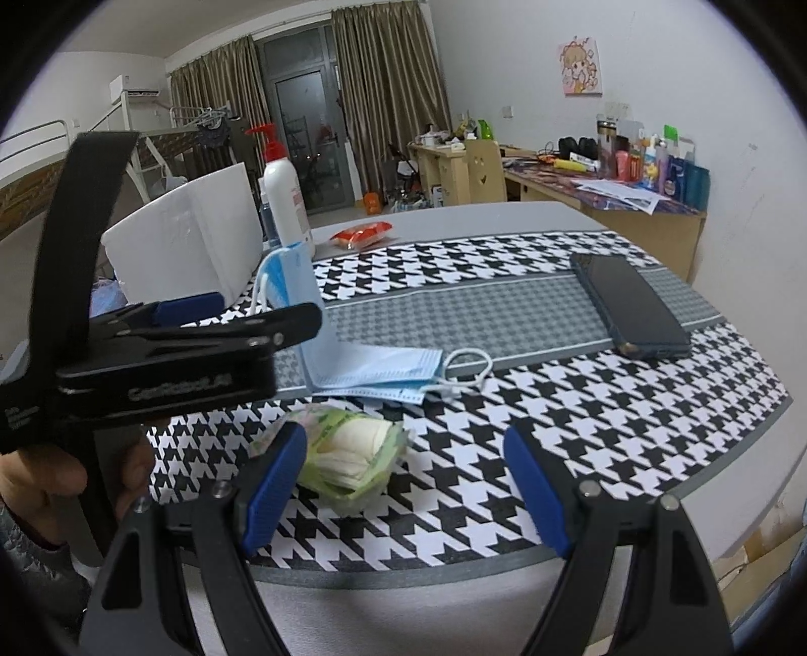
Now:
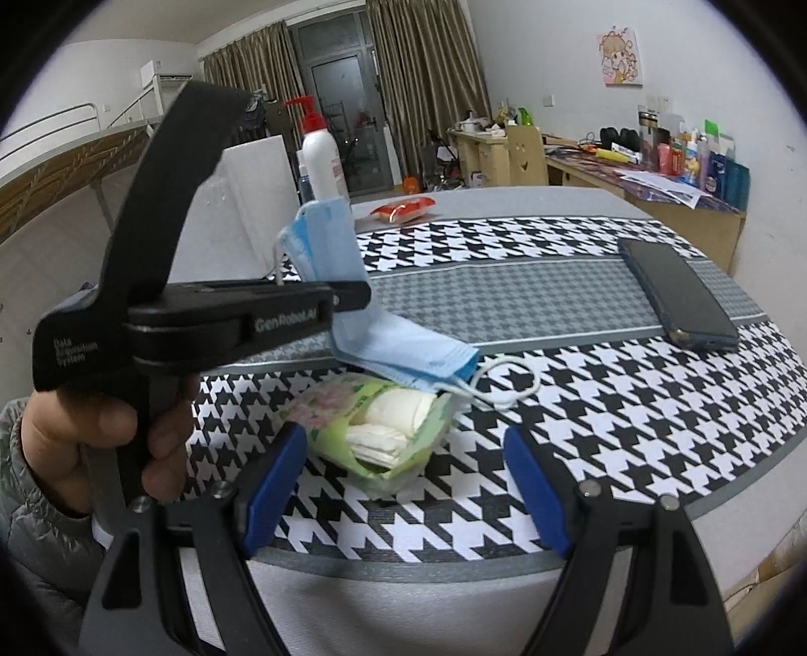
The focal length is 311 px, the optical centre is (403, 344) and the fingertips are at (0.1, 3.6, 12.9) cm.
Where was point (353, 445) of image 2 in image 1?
[321, 470]
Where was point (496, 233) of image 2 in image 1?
[451, 255]
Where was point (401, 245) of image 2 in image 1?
[359, 272]
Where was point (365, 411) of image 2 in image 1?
[330, 439]
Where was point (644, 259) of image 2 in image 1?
[595, 274]
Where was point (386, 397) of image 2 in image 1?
[347, 426]
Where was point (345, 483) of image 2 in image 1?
[318, 504]
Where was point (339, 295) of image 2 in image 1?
[281, 331]
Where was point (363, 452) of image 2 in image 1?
[331, 476]
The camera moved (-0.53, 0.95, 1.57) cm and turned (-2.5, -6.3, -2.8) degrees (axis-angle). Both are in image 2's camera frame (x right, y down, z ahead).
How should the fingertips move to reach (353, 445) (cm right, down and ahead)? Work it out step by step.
In image 1: (321, 470)
Lens distortion: small
With the camera's turn undone = (321, 470) rotated by (2.5, 6.3, 2.8) degrees = (352, 449)
Shift in y = 449 - 445 = 4 px, too small to triangulate
Depth ≈ 11.6 cm
Right of the camera ≈ -2.0 cm
Down from the camera ≈ 3.9 cm
From the fingertips = (right, down, depth) - fingertips = (-2.0, 3.9, 11.6) - (0.1, 3.6, 12.9) = (-2.1, 0.3, -1.3) cm
Between the fingers? maybe
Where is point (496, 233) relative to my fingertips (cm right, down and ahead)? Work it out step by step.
In image 1: (451, 255)
Lens distortion: small
With the camera's turn undone = (451, 255) rotated by (2.5, 6.3, 2.8) degrees = (493, 241)
Shift in y = 241 - 233 = 8 px, too small to triangulate
Depth ≈ 31.7 cm
Right of the camera ≈ 10.3 cm
Down from the camera ≈ -12.3 cm
From the fingertips = (right, down, depth) - fingertips = (10.3, -12.3, 31.7) - (0.1, 3.6, 12.9) = (10.2, -15.9, 18.8) cm
Between the fingers? no
